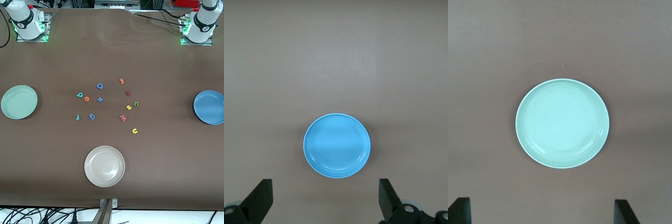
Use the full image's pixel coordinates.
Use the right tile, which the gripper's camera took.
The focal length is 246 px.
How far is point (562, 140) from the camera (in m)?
0.547
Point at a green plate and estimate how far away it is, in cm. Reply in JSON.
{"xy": [562, 122], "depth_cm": 53.8}
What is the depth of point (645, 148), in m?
0.559
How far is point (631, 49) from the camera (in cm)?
50.2
